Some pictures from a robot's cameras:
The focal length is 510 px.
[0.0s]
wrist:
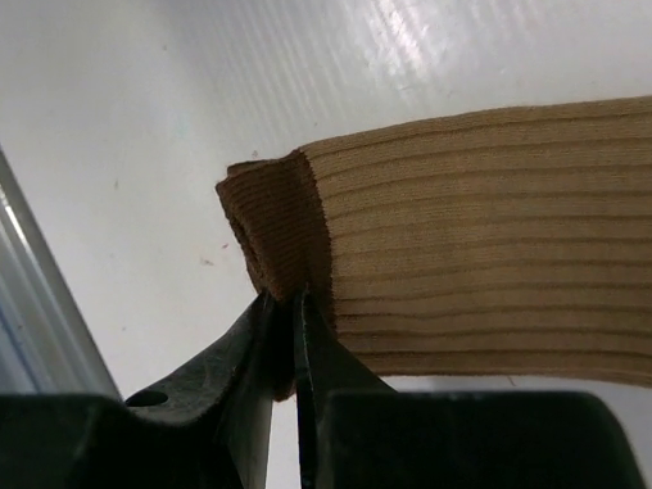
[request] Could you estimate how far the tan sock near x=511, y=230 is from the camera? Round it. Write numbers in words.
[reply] fourteen centimetres
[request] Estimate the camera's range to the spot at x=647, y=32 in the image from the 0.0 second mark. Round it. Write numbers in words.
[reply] twelve centimetres
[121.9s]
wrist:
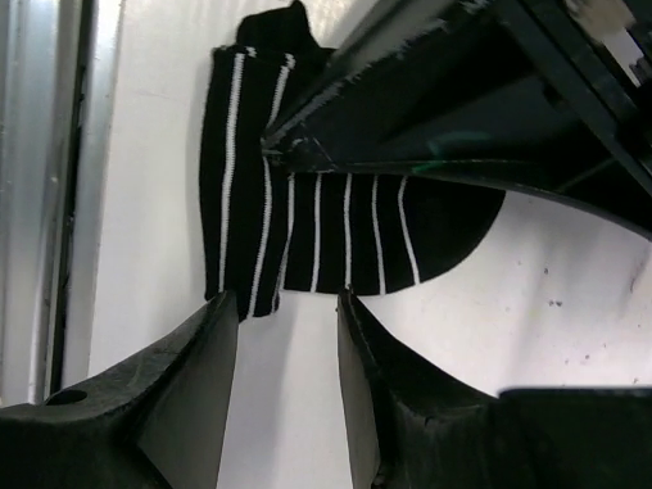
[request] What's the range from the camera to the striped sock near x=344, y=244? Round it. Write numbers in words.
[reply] eighteen centimetres
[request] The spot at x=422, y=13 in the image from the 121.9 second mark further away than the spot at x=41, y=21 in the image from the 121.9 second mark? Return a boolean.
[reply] false
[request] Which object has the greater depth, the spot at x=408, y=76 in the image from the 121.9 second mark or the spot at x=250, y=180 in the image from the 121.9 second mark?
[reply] the spot at x=250, y=180 in the image from the 121.9 second mark
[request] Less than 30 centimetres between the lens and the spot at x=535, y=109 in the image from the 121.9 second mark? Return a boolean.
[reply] true
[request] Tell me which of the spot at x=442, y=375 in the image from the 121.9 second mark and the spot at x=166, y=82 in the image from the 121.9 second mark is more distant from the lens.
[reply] the spot at x=166, y=82 in the image from the 121.9 second mark
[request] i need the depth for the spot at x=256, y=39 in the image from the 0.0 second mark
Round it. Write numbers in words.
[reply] seventeen centimetres
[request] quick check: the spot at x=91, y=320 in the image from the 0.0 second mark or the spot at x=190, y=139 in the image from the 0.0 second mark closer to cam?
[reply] the spot at x=190, y=139 in the image from the 0.0 second mark
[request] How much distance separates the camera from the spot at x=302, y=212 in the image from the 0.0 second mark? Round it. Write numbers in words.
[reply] fifteen centimetres
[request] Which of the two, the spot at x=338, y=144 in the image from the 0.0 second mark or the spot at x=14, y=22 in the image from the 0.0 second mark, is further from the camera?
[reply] the spot at x=14, y=22 in the image from the 0.0 second mark
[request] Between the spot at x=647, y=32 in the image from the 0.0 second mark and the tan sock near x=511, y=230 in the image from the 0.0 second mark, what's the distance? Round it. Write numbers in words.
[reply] six centimetres
